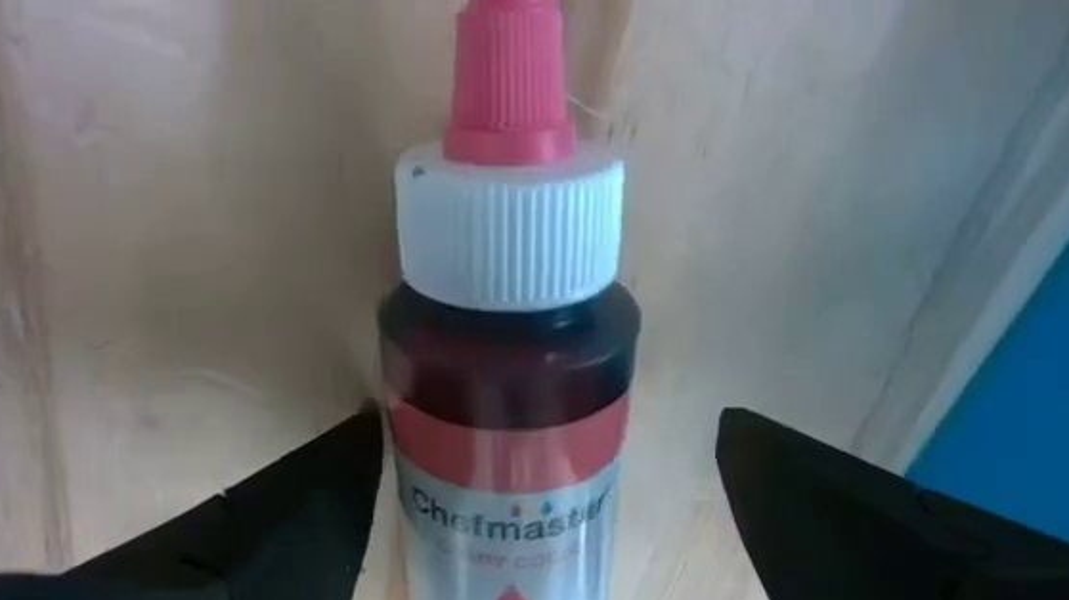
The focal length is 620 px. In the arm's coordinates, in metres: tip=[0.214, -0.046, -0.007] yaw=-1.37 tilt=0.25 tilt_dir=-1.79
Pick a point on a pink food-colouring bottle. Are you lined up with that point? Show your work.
Pink food-colouring bottle: at (503, 442)
Where the gripper would land: (564, 445)
Offset right in the image ≈ -0.017 m
Offset up in the image ≈ 0.019 m
Image right, in the arm's axes = (cos(yaw), sin(yaw)) = (cos(-1.37), sin(-1.37)) = (0.199, -0.980)
Image up, in the arm's axes = (-sin(yaw), cos(yaw)) = (0.980, 0.199)
Move = offset right · image right + offset up · image up = -0.017 · (0.199, -0.980) + 0.019 · (0.980, 0.199) = (0.015, 0.020) m
New position = tip + move = (0.214, -0.046) + (0.015, 0.020) = (0.229, -0.026) m
Distance to move = √(0.015² + 0.020²) = 0.025 m
Lined up (within 0.02 m)? 0.025 ≥ 0.02, so no
